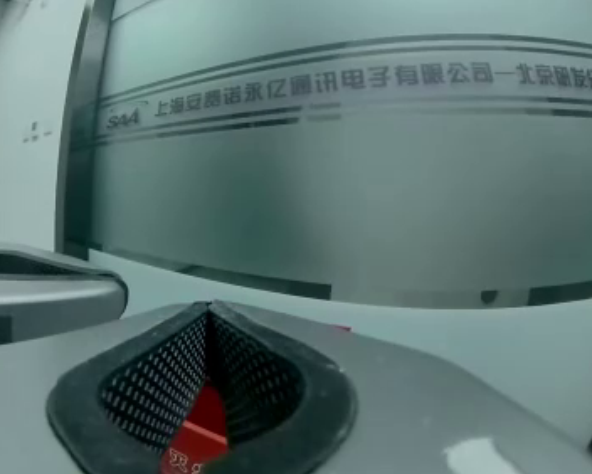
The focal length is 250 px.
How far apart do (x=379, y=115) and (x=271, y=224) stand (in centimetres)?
18.9

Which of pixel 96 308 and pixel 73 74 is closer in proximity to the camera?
pixel 96 308

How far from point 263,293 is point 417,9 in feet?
1.36

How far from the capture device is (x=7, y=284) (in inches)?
2.34

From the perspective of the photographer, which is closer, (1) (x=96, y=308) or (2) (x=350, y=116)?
(1) (x=96, y=308)

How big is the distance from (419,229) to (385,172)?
0.08 m

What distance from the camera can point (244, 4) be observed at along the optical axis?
9.52 inches

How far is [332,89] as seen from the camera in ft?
0.92

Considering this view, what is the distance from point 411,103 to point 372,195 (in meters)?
0.12

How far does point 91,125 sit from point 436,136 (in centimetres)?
51.7

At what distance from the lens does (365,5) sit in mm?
240

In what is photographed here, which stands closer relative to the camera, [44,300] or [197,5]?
[44,300]

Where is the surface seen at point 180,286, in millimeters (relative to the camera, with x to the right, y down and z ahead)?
(-166, 80, 357)

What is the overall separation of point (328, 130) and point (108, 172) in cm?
35.1

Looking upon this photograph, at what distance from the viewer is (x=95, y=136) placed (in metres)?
0.31

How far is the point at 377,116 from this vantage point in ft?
0.94

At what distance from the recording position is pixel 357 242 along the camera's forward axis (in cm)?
33.5

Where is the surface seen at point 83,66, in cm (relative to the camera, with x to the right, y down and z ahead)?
(-35.4, -29.1, 26.7)

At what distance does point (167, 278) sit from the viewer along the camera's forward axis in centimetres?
35.7

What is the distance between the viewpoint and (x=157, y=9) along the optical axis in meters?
0.24

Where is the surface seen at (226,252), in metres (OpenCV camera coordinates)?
(-0.096, 0.025, 0.353)
